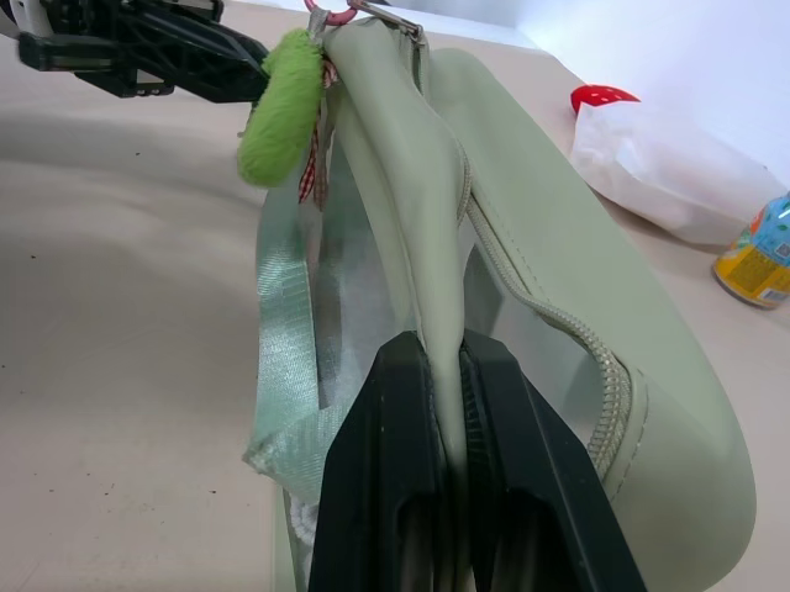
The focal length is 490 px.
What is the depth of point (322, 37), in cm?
16.1
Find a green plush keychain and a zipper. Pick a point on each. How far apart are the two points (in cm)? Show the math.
Green plush keychain: at (280, 122), depth ≈ 15.6 cm
Zipper: at (610, 426), depth ≈ 7.5 cm
Offset across the image ≈ 10.3 cm
Depth offset = 15.6 - 7.5 = 8.1 cm
Total distance = √(offset across the image² + depth offset²) = √(10.3² + 8.1²) = 13.1 cm
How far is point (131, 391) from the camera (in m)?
0.23
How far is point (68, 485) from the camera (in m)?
0.19
